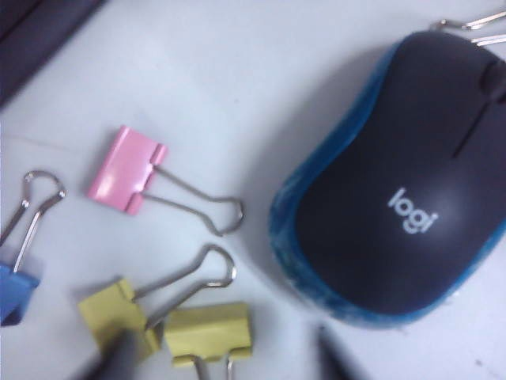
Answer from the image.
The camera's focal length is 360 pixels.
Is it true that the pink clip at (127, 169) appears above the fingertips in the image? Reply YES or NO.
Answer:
YES
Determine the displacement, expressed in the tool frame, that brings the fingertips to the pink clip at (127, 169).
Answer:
left by 0.034 m; up by 0.029 m; forward by 0.040 m
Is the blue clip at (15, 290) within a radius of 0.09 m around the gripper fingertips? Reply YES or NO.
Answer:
YES
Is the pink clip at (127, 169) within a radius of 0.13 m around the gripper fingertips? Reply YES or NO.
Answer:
YES
